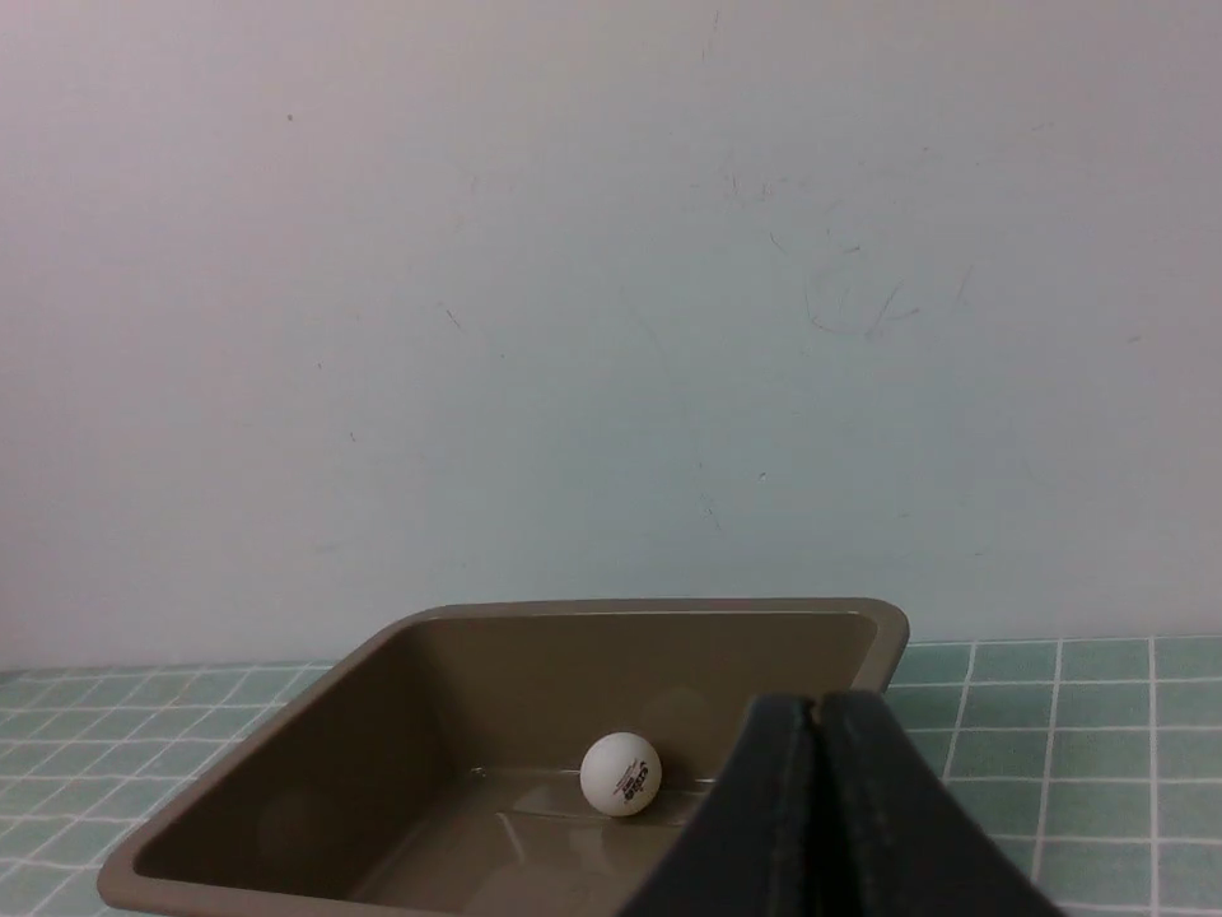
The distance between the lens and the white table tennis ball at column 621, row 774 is 56.8 cm.
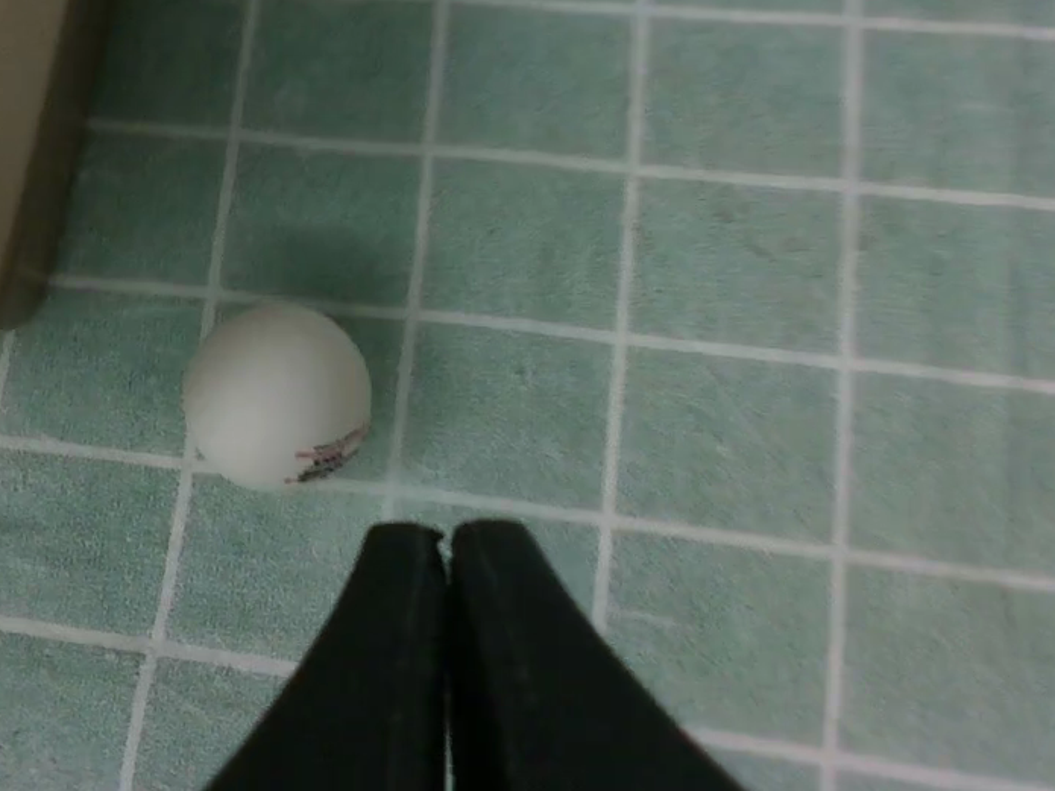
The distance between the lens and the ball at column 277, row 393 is 28.2 cm.
